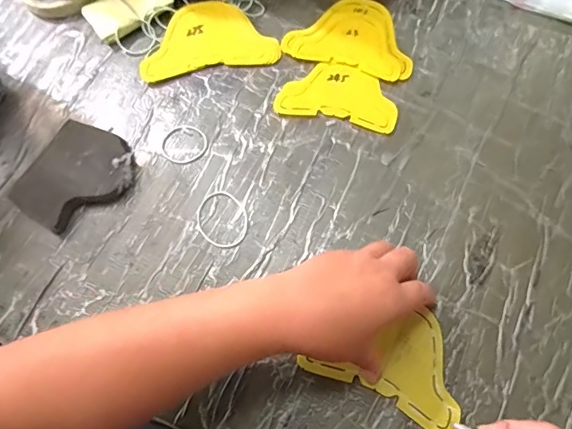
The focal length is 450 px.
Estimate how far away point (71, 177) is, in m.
0.434
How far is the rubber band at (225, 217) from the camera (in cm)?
44.1
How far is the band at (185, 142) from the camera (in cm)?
47.3
